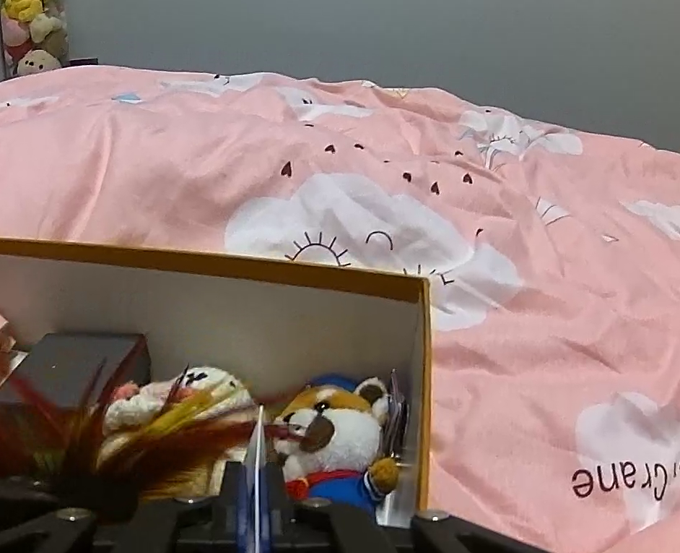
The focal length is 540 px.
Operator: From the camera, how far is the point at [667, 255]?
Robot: 56.1 cm.
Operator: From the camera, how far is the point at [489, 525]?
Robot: 26.0 cm.
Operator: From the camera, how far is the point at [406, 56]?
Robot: 186.4 cm.
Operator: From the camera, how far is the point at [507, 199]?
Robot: 51.7 cm.
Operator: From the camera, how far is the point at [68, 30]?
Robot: 186.1 cm.
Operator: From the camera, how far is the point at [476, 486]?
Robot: 28.4 cm.
